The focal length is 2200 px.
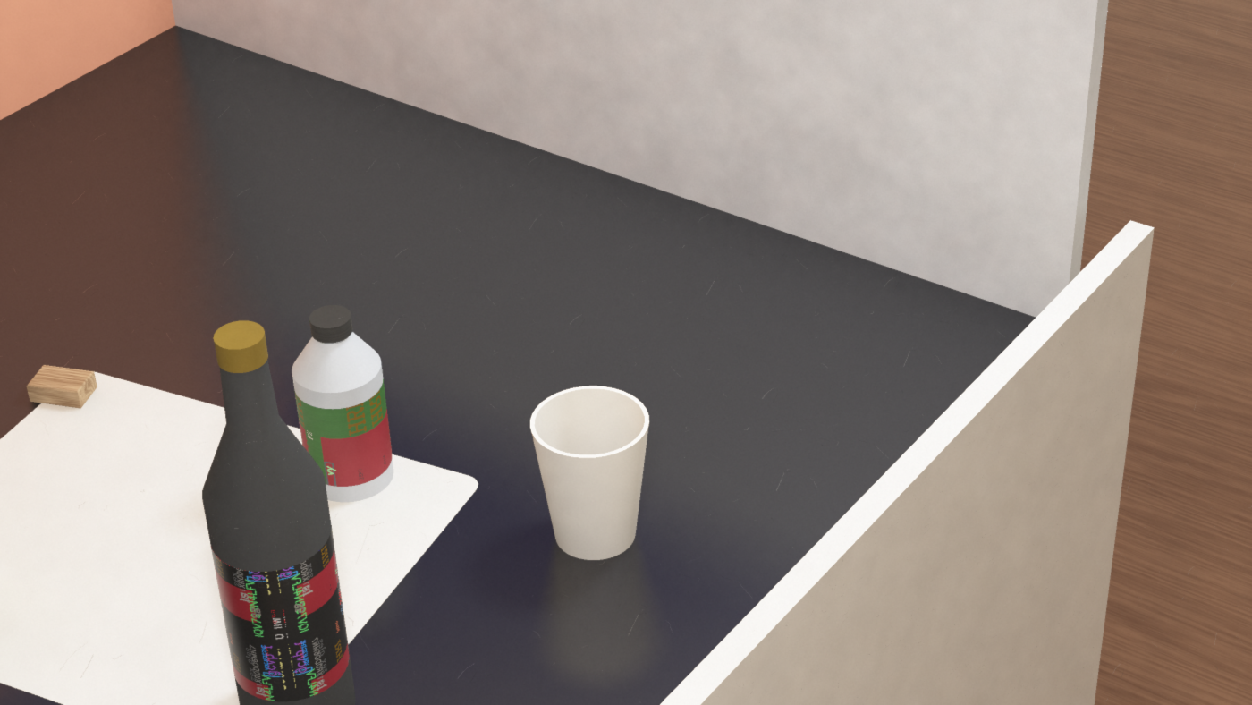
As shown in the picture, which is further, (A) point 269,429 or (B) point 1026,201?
(B) point 1026,201

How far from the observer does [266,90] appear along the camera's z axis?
2183 millimetres

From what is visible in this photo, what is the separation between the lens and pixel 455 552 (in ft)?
5.239

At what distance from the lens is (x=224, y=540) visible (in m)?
1.350

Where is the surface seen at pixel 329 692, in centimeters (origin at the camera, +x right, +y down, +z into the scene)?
(-19.2, 22.0, 143.0)

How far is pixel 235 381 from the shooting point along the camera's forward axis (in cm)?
130.1

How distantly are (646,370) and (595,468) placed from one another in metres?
0.263

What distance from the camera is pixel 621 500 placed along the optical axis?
1.553 metres

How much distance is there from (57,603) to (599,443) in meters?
0.402

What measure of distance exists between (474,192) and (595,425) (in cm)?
47.4

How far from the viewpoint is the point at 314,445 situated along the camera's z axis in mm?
1624

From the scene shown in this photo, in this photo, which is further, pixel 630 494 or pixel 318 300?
pixel 318 300

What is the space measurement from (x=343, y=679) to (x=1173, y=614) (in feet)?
5.501

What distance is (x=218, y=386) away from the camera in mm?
1774

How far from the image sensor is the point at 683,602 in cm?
154.5

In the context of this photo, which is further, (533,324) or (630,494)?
(533,324)

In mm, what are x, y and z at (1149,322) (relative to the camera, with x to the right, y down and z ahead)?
(807, -46, 3395)

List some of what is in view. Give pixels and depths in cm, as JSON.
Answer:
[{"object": "bottle", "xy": [343, 408], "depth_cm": 159.8}, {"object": "block", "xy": [62, 386], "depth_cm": 175.1}]
